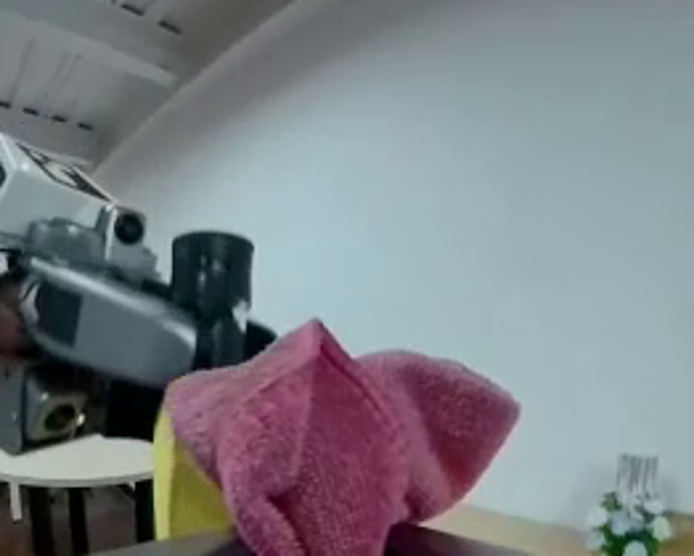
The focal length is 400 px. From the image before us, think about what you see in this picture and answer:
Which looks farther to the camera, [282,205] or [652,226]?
[282,205]

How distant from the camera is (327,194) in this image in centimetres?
143.5

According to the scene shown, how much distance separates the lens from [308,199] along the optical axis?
149.2cm

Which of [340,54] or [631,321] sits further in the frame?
[340,54]

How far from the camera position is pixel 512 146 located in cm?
102.5

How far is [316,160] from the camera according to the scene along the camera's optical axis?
1.49 m

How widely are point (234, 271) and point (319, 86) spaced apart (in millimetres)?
1605

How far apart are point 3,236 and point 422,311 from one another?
41.42 inches

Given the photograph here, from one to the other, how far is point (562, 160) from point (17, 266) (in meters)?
1.08

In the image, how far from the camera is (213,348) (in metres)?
0.12

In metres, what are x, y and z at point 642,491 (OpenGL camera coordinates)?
(0.612, -0.416, -0.645)

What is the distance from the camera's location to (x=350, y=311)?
1.29 metres

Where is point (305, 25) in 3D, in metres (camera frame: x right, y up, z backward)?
(-0.173, 1.146, -1.676)

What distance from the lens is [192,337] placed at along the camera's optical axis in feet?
0.39

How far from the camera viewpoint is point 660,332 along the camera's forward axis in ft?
2.43

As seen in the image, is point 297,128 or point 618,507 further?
point 297,128

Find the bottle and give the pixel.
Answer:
[186, 451]

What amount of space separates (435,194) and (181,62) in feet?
6.52

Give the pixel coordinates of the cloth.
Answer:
(340, 462)
